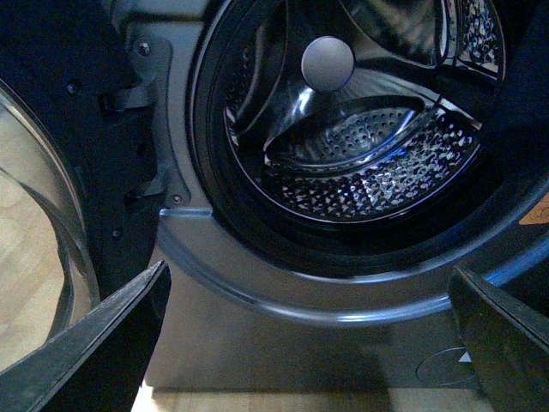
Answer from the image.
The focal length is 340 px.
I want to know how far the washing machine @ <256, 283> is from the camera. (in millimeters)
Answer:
Its depth is about 448 mm.
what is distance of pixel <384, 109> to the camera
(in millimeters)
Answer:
I'd say 682 mm.
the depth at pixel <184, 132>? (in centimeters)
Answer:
I'd estimate 32.9 cm.
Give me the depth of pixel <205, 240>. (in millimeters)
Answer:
Approximately 405 mm.
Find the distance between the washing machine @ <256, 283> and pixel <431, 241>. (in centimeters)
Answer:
That's roughly 23.4 cm.
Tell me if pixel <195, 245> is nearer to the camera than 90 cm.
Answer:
yes
